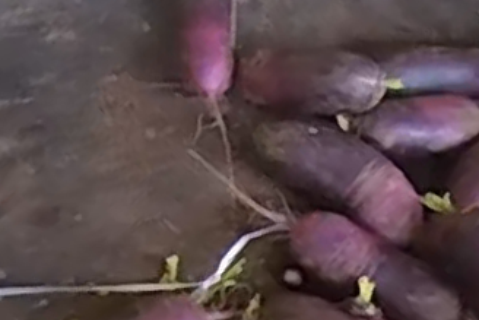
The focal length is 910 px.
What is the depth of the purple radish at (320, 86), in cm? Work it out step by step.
Opposite edges: (238, 81), (384, 81)
Physical size ≈ 12.8 cm
Apparent size = 384 - 238 = 146 px
Depth = focal length * physical size / apparent size = 910 * 12.8 / 146 = 79.8 cm
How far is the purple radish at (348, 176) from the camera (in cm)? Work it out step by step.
Opposite edges: (253, 130), (423, 215)
Physical size ≈ 16.3 cm
Apparent size = sqrt((423 - 253)^2 + (215 - 130)^2) = 190 px
Depth = focal length * physical size / apparent size = 910 * 16.3 / 190 = 78.1 cm
